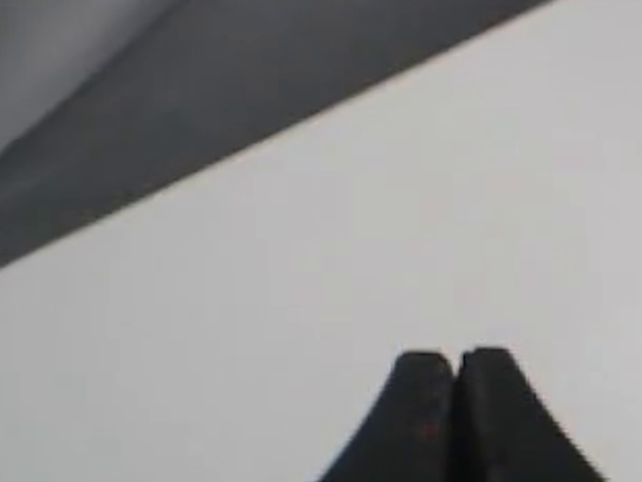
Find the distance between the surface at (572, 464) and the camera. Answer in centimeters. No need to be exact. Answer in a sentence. The surface at (572, 464) has a depth from the camera of 9 centimeters.
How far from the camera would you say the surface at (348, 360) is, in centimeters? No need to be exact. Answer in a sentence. The surface at (348, 360) has a depth from the camera of 54 centimeters.
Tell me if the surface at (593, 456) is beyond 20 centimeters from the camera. yes
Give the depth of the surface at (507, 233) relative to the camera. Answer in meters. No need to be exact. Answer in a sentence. The depth of the surface at (507, 233) is 0.57 meters.
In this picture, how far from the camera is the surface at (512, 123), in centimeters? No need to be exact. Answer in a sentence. The surface at (512, 123) is at a depth of 63 centimeters.
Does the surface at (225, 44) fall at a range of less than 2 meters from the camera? yes
